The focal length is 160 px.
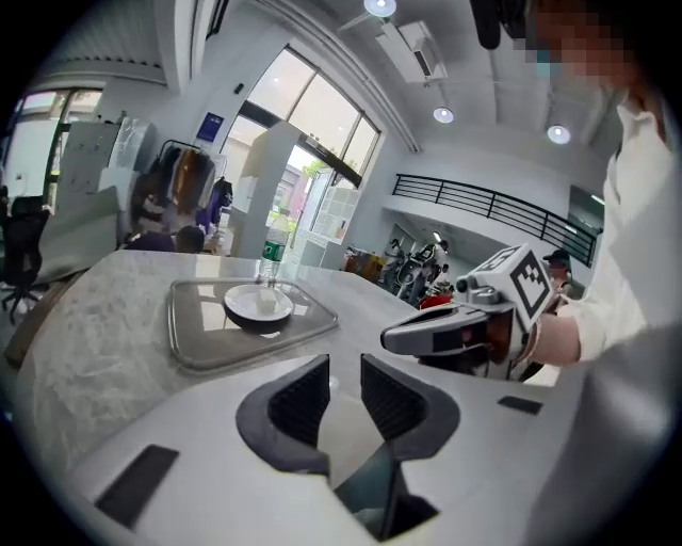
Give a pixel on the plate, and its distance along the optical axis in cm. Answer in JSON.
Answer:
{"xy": [259, 310], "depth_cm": 31.3}

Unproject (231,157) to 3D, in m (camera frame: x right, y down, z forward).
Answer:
(-1.868, -2.004, 2.067)

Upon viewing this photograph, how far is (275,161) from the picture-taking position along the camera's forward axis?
53.51 inches

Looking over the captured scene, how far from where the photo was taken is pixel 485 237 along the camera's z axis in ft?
9.74

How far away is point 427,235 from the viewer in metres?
5.95

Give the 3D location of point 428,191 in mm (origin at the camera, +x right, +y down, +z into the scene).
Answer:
(2418, -2314, 3861)

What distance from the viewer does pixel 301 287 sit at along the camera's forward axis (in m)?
0.50

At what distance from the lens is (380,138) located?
3.62 meters

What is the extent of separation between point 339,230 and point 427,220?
117.52 inches

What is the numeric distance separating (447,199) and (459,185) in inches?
21.13

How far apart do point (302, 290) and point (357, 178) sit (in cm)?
428.8

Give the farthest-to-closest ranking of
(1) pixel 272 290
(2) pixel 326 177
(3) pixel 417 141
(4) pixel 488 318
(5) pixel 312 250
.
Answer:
(3) pixel 417 141, (2) pixel 326 177, (5) pixel 312 250, (1) pixel 272 290, (4) pixel 488 318

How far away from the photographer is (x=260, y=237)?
159.8cm

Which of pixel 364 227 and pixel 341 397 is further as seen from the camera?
pixel 364 227

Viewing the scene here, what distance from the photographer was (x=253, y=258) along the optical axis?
162.9cm

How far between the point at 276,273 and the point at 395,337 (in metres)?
0.45

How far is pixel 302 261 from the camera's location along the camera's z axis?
302.2 centimetres

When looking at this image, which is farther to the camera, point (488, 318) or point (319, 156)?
point (319, 156)
